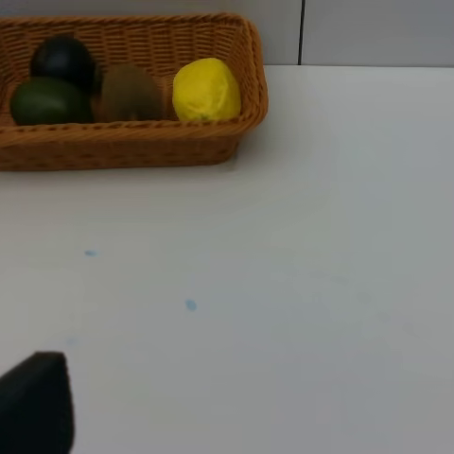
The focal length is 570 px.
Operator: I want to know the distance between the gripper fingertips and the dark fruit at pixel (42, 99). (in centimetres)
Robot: 41.8 centimetres
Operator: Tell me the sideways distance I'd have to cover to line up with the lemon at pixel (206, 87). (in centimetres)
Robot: Left 5.4 centimetres
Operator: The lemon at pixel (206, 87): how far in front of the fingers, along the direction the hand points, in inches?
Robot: 14.8 inches
